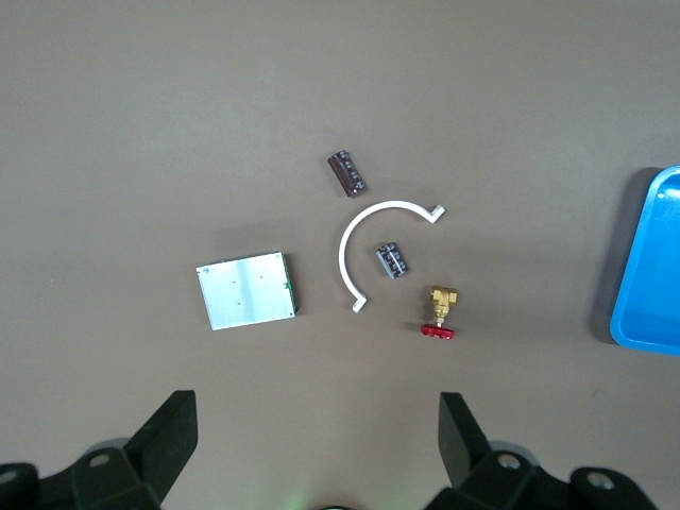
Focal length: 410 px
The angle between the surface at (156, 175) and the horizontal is 0 degrees.
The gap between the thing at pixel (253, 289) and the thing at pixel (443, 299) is 20.3 centimetres.
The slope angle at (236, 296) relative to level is 0 degrees.
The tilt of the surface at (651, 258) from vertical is 90 degrees.
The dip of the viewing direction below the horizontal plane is 80 degrees.
